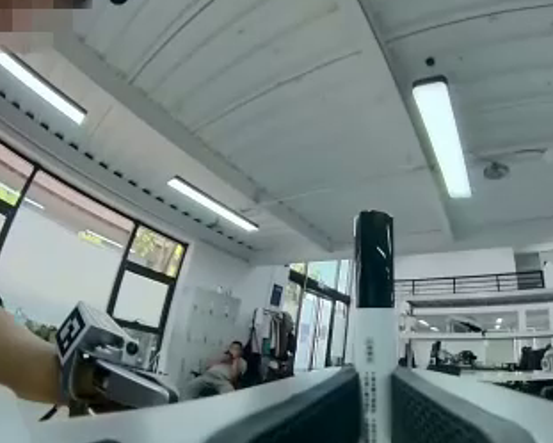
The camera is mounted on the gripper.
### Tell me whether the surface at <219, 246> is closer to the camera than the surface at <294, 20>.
no

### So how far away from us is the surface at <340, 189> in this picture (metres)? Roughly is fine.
2.9 m

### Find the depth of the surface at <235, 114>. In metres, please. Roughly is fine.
2.3 m

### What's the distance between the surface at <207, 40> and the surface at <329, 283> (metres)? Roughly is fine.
5.5 m

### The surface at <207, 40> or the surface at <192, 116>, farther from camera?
the surface at <192, 116>

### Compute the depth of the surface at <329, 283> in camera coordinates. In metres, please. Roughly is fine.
6.2 m

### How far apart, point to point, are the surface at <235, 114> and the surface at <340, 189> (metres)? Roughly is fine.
1.3 m

